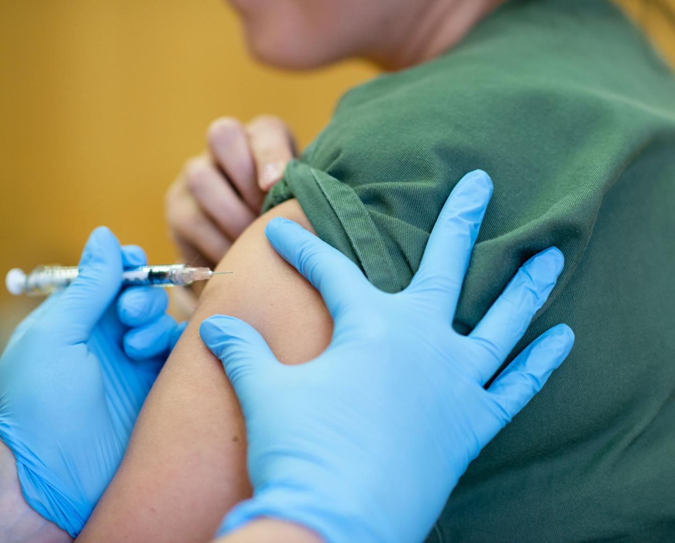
Estimate how far from the lens the syringe located at 130,278 is. Answer in inches. Round it. -> ~17 in
How far does the camera sit from the point at 20,385? Answer in inches. Round it. -> ~15 in
Of the point at 565,42 and the point at 650,348, which sits deeper in the scene? -> The point at 565,42
Checking: how far is the point at 621,269 from my camera right now? Answer in inches. Round it. -> ~15 in
